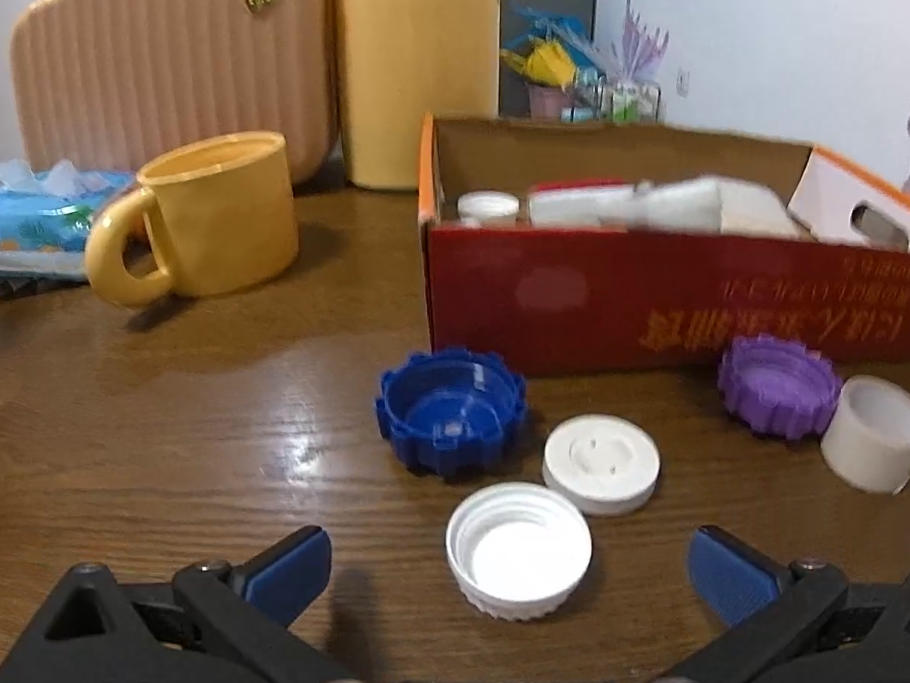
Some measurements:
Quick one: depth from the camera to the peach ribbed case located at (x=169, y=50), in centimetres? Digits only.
32
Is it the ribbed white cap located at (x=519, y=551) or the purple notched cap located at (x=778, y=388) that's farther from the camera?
purple notched cap
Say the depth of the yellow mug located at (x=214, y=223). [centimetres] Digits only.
27
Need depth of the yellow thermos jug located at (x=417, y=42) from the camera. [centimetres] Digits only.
37
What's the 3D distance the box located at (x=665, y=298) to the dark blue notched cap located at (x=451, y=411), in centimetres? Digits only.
10
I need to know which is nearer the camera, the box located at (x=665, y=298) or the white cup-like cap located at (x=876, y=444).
white cup-like cap
